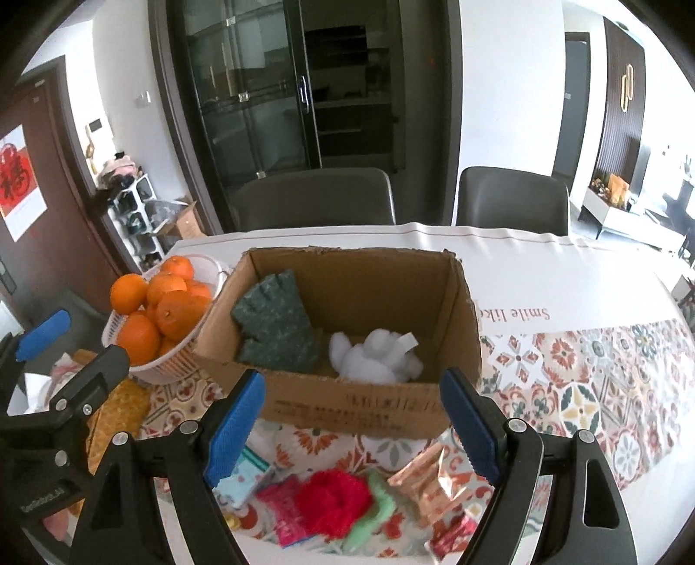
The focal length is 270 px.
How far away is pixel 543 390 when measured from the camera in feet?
0.930

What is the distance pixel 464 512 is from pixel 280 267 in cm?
34.9

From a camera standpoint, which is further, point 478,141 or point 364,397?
point 478,141

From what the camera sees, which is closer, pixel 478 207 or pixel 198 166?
pixel 478 207

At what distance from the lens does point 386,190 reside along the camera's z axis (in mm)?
547

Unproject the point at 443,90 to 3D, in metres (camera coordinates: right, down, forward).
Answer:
(0.489, -1.114, 1.045)

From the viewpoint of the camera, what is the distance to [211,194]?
148.4 cm

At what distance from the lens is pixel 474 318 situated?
197mm

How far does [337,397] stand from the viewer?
189 mm

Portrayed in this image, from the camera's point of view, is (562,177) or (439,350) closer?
(439,350)

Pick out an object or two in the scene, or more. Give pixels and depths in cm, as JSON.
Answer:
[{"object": "cardboard box", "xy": [361, 402], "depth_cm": 19.0}, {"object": "coppery foil wrapper", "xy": [428, 483], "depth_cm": 20.9}, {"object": "white fluffy toy", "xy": [374, 359], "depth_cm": 28.2}]

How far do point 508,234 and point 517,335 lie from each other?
288 millimetres

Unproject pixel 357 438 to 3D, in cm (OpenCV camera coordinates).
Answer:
(0.7, 16.0, 28.0)

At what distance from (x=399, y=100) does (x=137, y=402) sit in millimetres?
1617

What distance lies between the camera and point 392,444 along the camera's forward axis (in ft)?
0.890

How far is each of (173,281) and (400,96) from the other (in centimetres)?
143.3

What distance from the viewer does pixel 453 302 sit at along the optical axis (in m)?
0.255

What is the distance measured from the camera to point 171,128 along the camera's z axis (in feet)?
3.409
